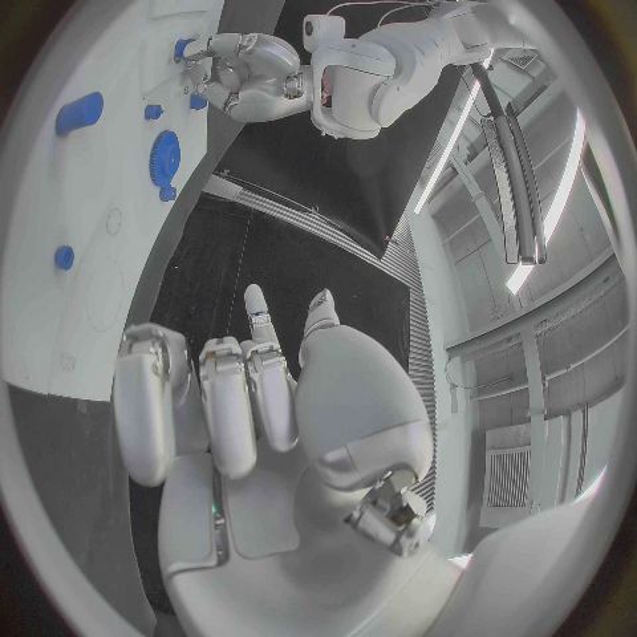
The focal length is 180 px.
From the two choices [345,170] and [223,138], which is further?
[345,170]

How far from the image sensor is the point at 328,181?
0.922 metres

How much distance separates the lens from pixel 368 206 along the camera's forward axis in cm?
104.2

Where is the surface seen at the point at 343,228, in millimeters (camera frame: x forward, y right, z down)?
(1118, 201, -475)

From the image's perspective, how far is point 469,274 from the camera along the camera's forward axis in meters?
1.837

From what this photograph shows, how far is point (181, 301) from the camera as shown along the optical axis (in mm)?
602

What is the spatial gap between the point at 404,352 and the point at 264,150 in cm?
129.4

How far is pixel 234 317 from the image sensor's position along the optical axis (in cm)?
70.1

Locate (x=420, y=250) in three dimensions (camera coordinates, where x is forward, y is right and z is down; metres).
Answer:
(1.673, 1.156, -0.590)

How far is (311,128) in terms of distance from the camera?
73.9 cm

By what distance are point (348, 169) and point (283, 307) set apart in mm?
740

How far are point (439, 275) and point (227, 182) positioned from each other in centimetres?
220.0

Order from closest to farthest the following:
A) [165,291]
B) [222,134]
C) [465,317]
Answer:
1. [222,134]
2. [165,291]
3. [465,317]

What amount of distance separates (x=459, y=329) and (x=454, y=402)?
0.752 meters

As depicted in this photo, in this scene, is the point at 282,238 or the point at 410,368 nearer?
the point at 282,238

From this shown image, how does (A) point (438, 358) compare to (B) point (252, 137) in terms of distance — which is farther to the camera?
(A) point (438, 358)

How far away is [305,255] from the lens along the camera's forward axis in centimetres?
88.4

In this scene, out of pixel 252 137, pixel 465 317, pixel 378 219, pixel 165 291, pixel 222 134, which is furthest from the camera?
pixel 465 317

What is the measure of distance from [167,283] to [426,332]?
1.742 metres

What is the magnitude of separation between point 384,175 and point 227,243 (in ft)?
3.144

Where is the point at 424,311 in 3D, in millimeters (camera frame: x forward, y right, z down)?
(1383, 970, -51)

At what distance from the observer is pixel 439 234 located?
83.85 inches

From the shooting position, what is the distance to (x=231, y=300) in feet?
2.310
